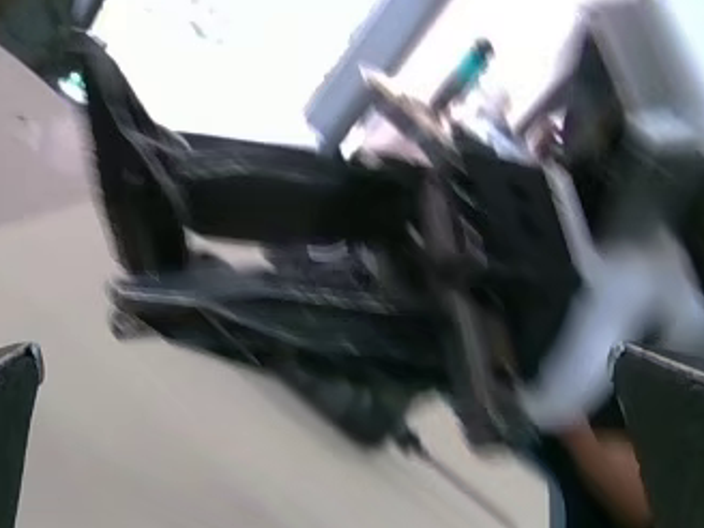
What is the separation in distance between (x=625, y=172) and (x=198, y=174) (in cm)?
8.8

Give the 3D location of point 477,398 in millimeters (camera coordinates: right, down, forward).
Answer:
(26, 29, 184)

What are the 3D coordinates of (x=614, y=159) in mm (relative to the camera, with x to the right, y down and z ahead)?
(53, -21, 182)

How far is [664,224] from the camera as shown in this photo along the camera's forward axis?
18.7cm

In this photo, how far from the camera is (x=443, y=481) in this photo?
1.738 feet

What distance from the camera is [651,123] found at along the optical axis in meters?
0.173

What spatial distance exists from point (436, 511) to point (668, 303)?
331 mm

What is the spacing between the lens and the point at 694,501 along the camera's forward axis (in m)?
0.089

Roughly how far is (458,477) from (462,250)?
378 mm

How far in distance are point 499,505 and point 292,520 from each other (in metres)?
0.192

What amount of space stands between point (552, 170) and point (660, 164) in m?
0.029

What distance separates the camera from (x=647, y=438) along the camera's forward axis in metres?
0.099

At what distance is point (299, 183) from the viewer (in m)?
0.196

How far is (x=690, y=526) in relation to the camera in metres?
0.090

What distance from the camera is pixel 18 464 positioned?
0.301ft

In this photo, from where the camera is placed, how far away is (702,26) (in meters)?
0.176

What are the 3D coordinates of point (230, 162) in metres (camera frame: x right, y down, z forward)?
(-0.027, -0.023, 0.189)
